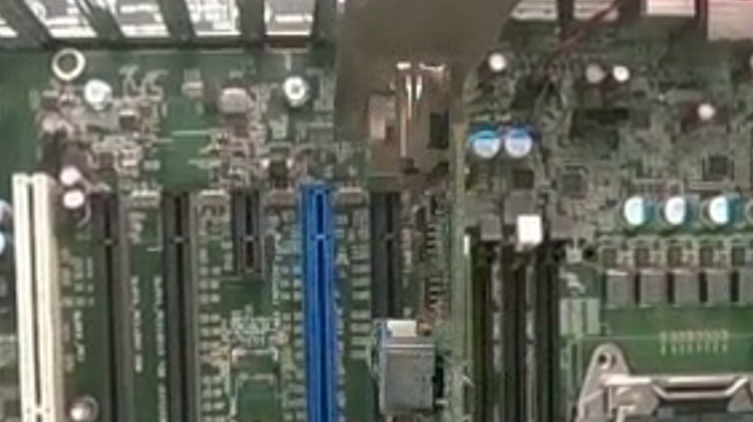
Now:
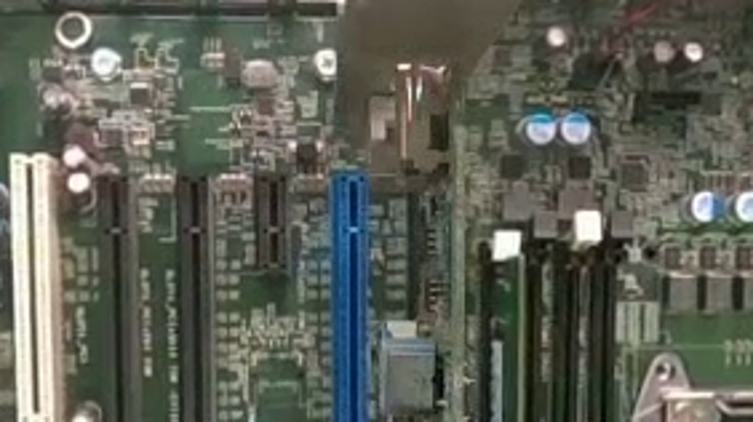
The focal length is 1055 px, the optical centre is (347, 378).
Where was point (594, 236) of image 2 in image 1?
[535, 238]
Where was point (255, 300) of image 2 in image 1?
[234, 302]
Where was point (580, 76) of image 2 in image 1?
[521, 96]
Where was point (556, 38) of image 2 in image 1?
[497, 63]
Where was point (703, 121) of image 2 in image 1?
[634, 134]
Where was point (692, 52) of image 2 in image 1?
[620, 73]
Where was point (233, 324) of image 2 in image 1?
[215, 324]
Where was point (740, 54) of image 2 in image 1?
[666, 75]
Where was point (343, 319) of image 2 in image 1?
[313, 318]
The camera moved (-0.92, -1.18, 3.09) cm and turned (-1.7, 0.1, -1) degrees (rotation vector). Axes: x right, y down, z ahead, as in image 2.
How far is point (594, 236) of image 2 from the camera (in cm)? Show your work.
Match in image 1: (535, 238)
Lens distortion: small
Corrected for the turn = (535, 238) rotated by (1.7, -0.1, 1) degrees = (537, 209)
Shift in x = 537 - 594 = -57 px
Pixels from centre = 537 - 347 = 190 px
Depth = (focal length × move right - pixels from centre × move ahead) / shift = (1055 × (-0.92) - 190 × 3.09) / (-57) = (-970.6 - 587.1) / (-57) = -1557.7 / (-57) = 27.3 cm
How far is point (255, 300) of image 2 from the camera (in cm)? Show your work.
Match in image 1: (234, 302)
Lens distortion: small
Corrected for the turn = (234, 302) rotated by (1.7, -0.1, 1) degrees = (233, 268)
Shift in y = 268 - 300 = -32 px
Pixels from centre = 268 - 378 = -110 px
Depth = (focal length × move down - pixels from centre × move ahead) / shift = (1055 × (-1.18) - (-110) × 3.09) / (-32) = (-1244.9 - (-339.9)) / (-32) = -905 / (-32) = 28.3 cm
